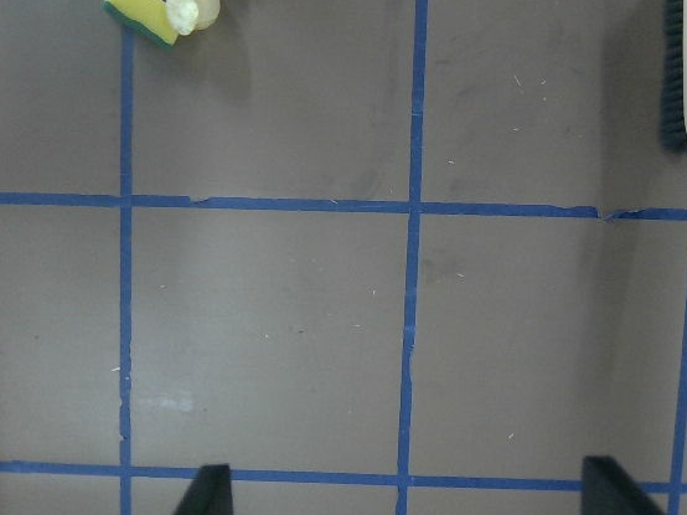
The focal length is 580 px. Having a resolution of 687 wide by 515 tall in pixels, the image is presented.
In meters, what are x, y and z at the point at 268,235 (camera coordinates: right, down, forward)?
(-0.063, -0.019, 0.486)

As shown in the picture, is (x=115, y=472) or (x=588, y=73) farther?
(x=115, y=472)

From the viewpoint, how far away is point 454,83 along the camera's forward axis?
0.47 m

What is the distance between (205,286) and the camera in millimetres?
492

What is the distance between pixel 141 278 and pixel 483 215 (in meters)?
0.29

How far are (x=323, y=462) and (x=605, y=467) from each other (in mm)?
395

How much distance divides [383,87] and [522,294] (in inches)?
8.16

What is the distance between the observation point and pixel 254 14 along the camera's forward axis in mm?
475

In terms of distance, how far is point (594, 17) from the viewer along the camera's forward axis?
1.514ft

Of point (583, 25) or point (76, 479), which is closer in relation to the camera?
point (583, 25)

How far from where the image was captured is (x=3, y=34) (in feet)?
1.59

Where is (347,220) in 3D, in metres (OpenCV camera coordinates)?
(0.004, -0.031, 0.482)

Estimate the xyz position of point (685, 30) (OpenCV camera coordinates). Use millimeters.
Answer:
(254, -169, 422)

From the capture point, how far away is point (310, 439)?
0.50m

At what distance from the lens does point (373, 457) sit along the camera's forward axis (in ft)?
1.63

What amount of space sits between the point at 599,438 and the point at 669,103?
0.29 metres

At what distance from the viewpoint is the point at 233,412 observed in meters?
0.50

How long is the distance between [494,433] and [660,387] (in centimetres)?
14.6

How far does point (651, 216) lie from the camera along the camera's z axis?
471mm

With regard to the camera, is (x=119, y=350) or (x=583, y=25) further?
(x=119, y=350)

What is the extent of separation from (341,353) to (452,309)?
101mm
